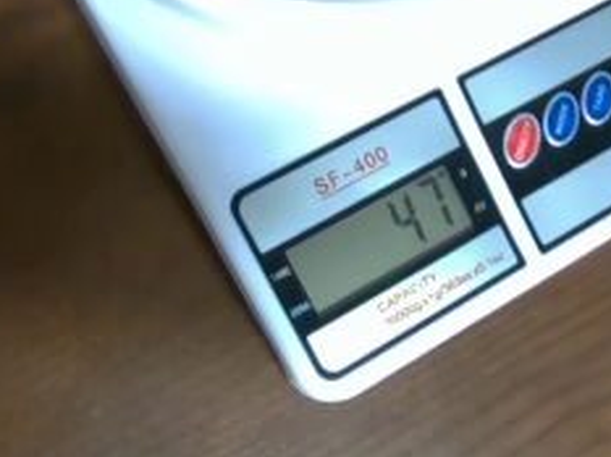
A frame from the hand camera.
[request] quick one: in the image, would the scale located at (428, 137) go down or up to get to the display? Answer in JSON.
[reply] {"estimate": "down"}
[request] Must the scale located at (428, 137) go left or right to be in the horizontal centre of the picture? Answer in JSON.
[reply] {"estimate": "left"}
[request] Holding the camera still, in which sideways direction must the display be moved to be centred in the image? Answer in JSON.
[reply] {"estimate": "left"}
